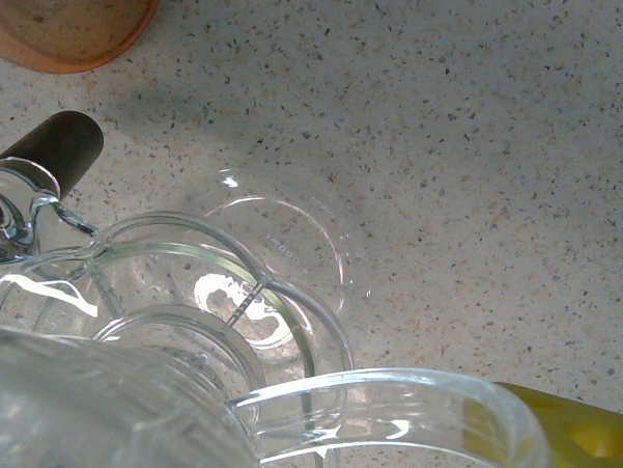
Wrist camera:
sideways move needed to align with the dark handle? In cm, please. Number only. Positive means left. 9.7
From the hand camera, give the dark handle's vertical offset from the gripper centerline. In cm, please. Number only. Use signs: + is down. -4.4
How far forward, along the gripper's axis, is the dark handle from the tips of the jaws? In cm, please. Number only. 7.6
